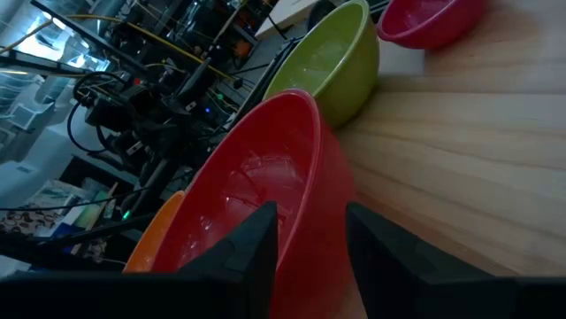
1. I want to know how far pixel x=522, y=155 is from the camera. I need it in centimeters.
About 17.8 cm
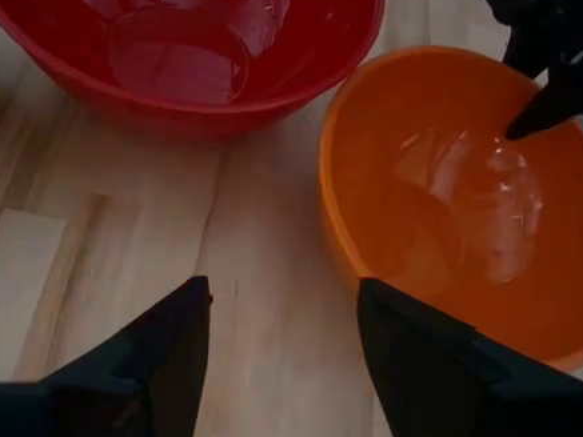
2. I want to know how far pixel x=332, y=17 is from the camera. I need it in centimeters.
About 31.8 cm
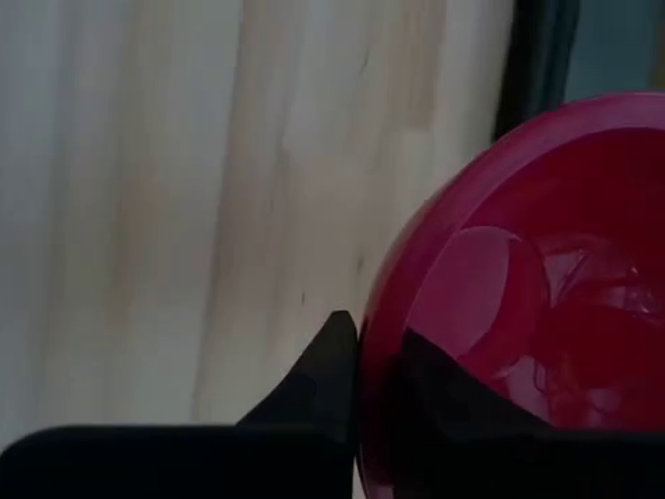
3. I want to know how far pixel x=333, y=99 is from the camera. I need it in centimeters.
About 18.5 cm
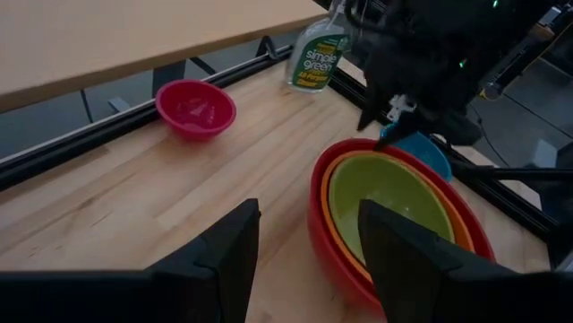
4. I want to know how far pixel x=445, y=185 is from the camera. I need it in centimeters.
About 42.5 cm
